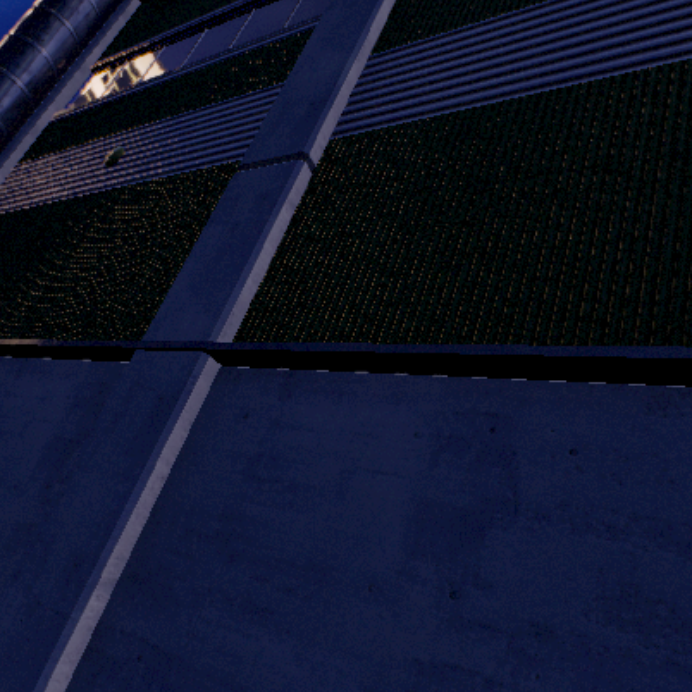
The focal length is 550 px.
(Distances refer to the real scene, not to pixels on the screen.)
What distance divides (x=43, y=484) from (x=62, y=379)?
135 cm

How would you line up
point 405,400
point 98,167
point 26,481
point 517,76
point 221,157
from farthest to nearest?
1. point 98,167
2. point 221,157
3. point 517,76
4. point 26,481
5. point 405,400

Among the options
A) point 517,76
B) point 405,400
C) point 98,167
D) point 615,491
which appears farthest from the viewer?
point 98,167

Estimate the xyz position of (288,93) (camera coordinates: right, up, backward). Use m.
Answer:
(-0.71, 2.98, -7.08)

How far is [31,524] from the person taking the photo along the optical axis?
15.7 feet

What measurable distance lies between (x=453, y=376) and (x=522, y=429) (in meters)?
0.65

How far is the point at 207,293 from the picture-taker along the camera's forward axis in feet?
17.5

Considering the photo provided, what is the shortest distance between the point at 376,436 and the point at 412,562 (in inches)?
36.8

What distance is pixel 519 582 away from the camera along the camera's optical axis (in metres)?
2.83

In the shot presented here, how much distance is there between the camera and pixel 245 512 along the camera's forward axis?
3866 mm

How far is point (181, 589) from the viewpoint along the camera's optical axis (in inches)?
145

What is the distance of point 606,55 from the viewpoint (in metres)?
5.18

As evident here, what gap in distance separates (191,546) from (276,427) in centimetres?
108

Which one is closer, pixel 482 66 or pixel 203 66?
pixel 482 66

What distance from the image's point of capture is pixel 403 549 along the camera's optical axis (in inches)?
126

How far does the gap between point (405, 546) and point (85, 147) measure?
9.62 m

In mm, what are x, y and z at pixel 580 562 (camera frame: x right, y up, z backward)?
(1220, -1133, -2776)

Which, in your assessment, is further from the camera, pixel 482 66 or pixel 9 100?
pixel 9 100

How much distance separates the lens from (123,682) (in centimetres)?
343

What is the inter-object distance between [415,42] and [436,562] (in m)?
6.04

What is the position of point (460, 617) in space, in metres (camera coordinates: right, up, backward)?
(0.62, -1.48, -2.84)

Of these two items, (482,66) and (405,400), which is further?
(482,66)

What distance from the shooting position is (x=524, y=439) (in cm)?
332
